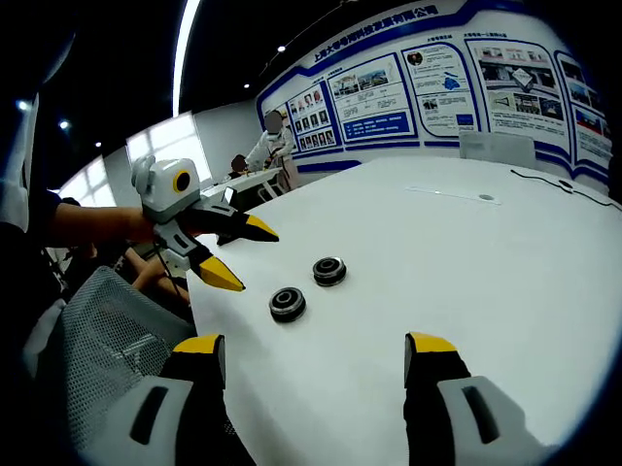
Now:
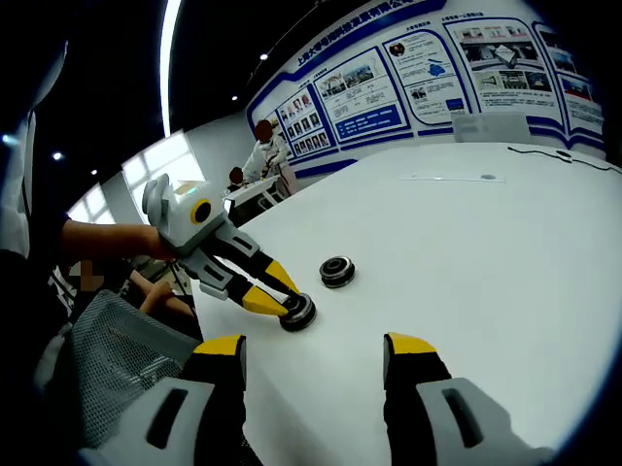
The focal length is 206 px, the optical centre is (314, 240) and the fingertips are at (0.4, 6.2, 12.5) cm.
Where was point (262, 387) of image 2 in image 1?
[251, 374]
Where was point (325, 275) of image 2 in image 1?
[317, 273]
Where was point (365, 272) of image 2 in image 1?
[357, 274]
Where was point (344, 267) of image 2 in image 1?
[336, 268]
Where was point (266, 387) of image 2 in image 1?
[255, 375]
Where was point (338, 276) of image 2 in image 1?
[330, 275]
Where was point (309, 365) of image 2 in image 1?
[295, 356]
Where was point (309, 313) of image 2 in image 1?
[299, 307]
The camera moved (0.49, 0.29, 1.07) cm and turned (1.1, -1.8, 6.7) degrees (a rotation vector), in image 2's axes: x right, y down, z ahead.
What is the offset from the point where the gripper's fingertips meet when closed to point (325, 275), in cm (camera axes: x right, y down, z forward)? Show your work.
Same point in image 1: (317, 273)
Lens distortion: small
With the camera's turn undone = (317, 273) rotated by (-1.1, 1.8, -6.7) degrees = (328, 276)
Parallax in x = 328 - 325 = 3 px, too small to triangulate
Depth by eye ~ 24.5 cm
Right of the camera = (x - centre x) * depth / focal length = (325 - 314) * 24.5 / 206 = 1.3 cm
Down from the camera = (y - centre y) * depth / focal length = (275 - 240) * 24.5 / 206 = 4.2 cm
Offset = (right, down, depth) - fingertips = (1.3, 4.2, 24.5) - (0.4, 6.2, 12.5) = (0.9, -2.0, 12.0) cm
Between the fingers? no
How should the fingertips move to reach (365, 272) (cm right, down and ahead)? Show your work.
Same point in image 1: (357, 274)
Lens distortion: small
With the camera's turn undone = (357, 274) rotated by (-1.1, 1.8, -6.7) degrees = (368, 273)
Parallax in x = 368 - 365 = 3 px, too small to triangulate
Depth by eye ~ 24.9 cm
Right of the camera = (x - centre x) * depth / focal length = (365 - 314) * 24.9 / 206 = 6.2 cm
Down from the camera = (y - centre y) * depth / focal length = (272 - 240) * 24.9 / 206 = 3.9 cm
Offset = (right, down, depth) - fingertips = (6.2, 3.9, 24.9) - (0.4, 6.2, 12.5) = (5.8, -2.3, 12.4) cm
Between the fingers? no
